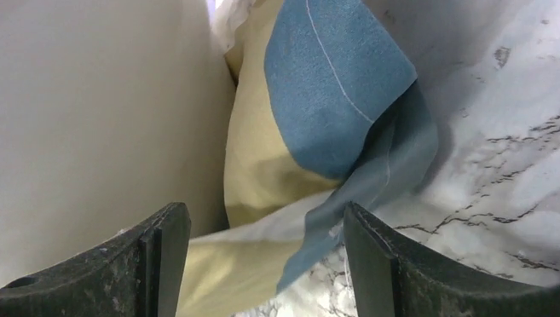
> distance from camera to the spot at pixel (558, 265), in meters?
In camera coordinates, the spot at pixel (558, 265) has a depth of 0.116 meters.
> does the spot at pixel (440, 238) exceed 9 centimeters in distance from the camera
Yep
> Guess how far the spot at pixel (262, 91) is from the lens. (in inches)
Relative to the camera, the spot at pixel (262, 91) sits at a depth of 6.3 inches.
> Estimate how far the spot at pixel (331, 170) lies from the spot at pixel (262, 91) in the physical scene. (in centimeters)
In the real scene, the spot at pixel (262, 91) and the spot at pixel (331, 170) are separated by 4.5 centimeters, point to point.
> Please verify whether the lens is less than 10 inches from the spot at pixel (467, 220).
Yep
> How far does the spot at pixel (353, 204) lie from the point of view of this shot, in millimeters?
The distance from the camera to the spot at pixel (353, 204) is 140 millimeters.
